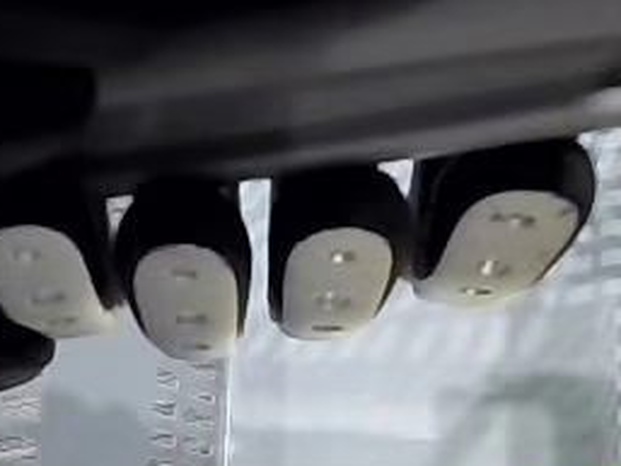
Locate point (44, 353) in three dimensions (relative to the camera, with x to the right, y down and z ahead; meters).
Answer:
(-0.037, 0.016, 0.097)

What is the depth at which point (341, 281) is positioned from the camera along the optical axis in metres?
0.086

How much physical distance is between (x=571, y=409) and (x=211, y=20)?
0.313m

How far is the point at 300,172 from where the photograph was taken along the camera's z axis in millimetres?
78

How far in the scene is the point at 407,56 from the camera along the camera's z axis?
0.066 metres

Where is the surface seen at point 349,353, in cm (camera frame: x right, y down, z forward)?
(1.9, 5.7, 35.0)

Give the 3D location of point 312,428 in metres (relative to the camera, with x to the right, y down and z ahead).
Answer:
(0.003, 0.091, 0.339)

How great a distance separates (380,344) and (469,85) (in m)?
0.292

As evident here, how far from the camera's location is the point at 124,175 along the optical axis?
74 millimetres

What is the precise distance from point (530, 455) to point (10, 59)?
0.320 meters

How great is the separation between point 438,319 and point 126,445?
0.162m

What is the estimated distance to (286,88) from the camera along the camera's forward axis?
68 millimetres

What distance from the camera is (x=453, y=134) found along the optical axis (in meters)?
0.073

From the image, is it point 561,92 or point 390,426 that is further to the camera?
point 390,426

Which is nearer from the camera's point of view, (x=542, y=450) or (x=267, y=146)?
(x=267, y=146)

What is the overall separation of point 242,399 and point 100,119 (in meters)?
0.294

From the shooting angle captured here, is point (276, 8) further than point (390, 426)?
No

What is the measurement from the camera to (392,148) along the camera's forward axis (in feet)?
0.248

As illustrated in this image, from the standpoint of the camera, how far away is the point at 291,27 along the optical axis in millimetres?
65

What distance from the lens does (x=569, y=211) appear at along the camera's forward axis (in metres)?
0.084

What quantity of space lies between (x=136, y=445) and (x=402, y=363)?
0.139 m
